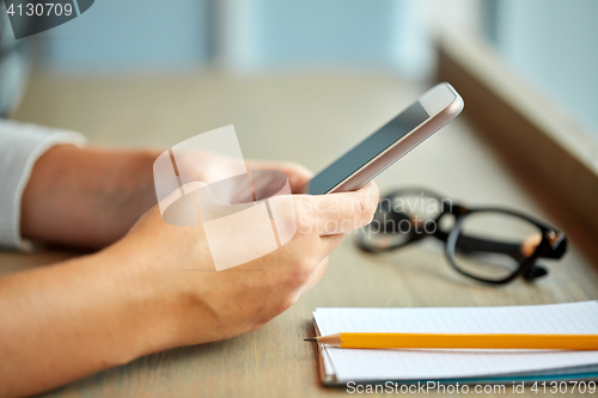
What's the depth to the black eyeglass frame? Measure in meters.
0.490
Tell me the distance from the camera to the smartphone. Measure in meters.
0.396
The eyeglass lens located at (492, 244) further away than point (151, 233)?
yes
